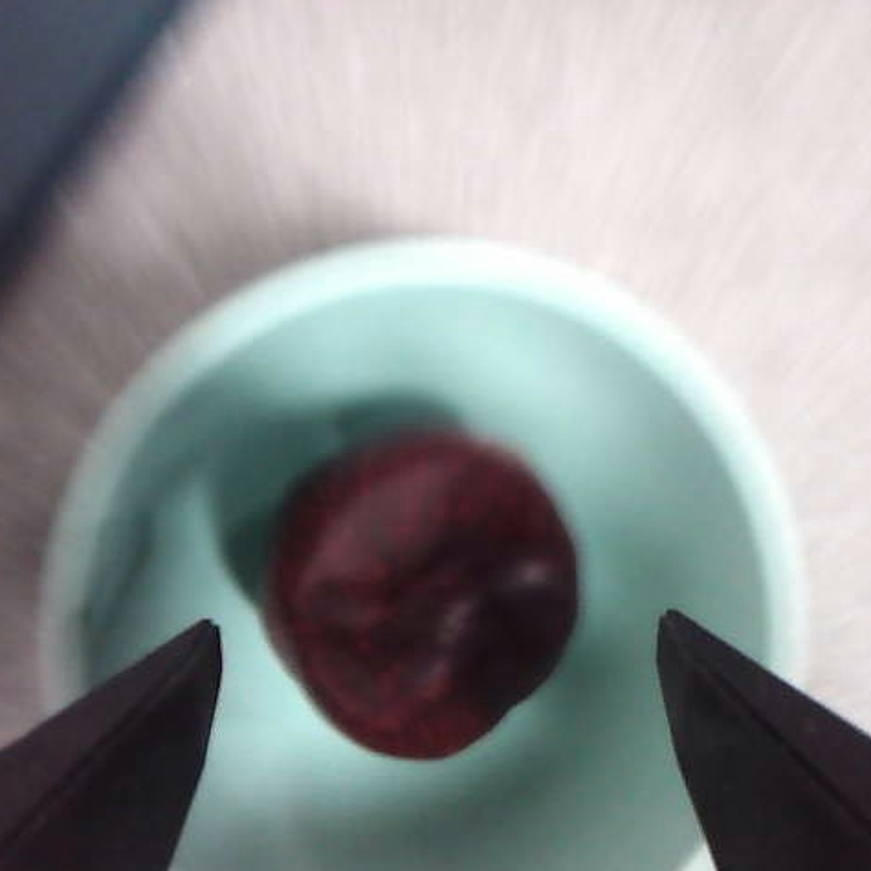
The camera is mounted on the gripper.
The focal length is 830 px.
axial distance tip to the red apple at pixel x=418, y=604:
1 centimeter.
